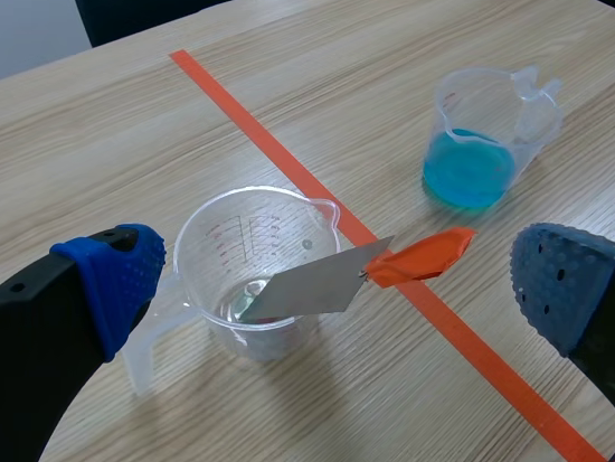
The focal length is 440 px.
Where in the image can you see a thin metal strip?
(317, 283)

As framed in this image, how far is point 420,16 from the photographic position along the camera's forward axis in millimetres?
569

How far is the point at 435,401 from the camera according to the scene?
287mm

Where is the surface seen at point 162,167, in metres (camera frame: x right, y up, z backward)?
(-0.132, 0.058, -0.397)

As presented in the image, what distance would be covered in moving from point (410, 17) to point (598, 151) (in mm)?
286

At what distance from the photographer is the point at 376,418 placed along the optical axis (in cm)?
27.9

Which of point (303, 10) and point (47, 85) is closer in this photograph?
point (47, 85)

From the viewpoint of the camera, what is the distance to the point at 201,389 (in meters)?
0.285

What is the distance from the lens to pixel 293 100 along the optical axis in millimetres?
459

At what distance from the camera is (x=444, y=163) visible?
1.149ft

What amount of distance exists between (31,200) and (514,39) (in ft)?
1.860

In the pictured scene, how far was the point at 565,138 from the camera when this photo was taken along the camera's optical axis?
43.9 centimetres

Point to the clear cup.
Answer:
[261,271]

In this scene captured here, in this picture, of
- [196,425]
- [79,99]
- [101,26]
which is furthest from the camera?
[101,26]

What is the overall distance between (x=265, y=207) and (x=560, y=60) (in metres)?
0.447

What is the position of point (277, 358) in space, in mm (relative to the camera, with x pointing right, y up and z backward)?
(-20, -86, -297)

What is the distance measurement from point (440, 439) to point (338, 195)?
0.204 metres

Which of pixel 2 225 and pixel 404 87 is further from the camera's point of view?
pixel 404 87

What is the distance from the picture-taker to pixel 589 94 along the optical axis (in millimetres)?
482
